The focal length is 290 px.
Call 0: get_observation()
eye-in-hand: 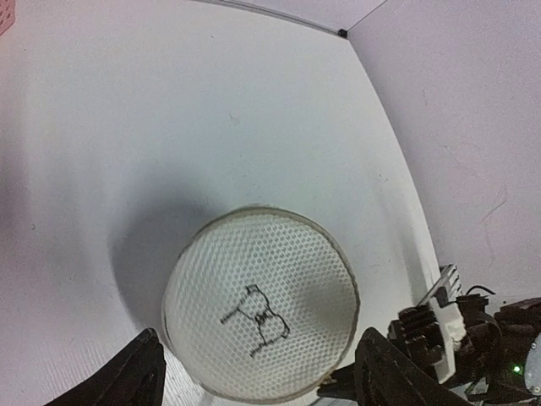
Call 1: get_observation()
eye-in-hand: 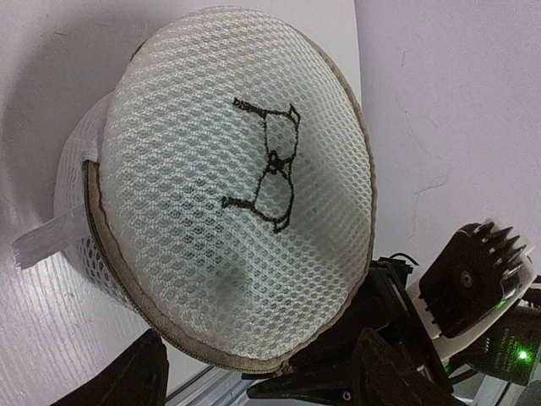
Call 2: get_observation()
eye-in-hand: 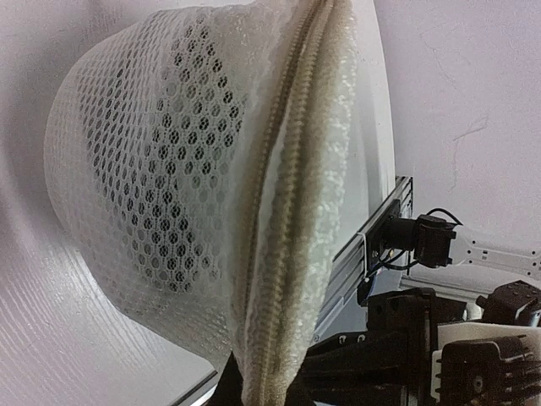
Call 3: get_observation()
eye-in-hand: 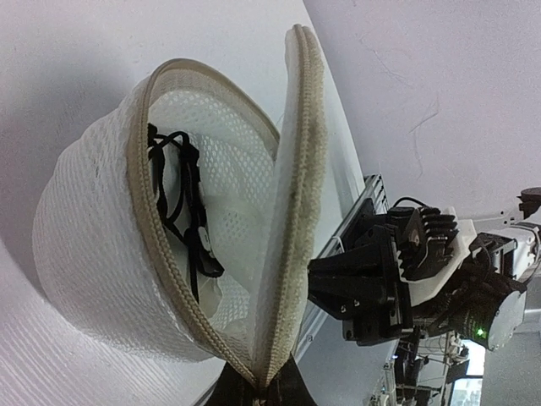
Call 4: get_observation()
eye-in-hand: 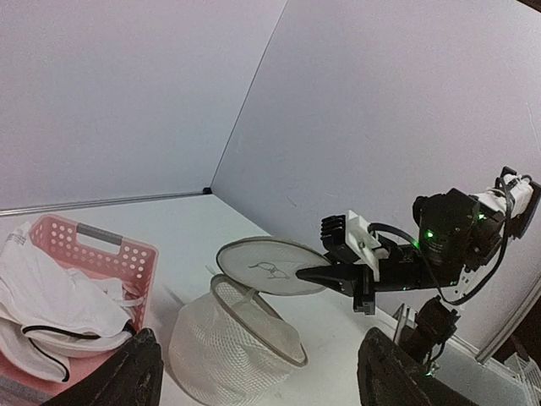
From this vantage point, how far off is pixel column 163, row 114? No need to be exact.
Roughly 70 centimetres.
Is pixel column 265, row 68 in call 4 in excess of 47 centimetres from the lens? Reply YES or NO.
YES
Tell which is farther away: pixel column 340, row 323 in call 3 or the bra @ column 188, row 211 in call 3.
Pixel column 340, row 323 in call 3 is farther.
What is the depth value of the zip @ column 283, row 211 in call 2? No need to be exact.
The depth is 6 centimetres.
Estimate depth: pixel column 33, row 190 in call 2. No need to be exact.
I'd say 13 centimetres.
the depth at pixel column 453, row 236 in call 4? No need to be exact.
Looks like 23 centimetres.
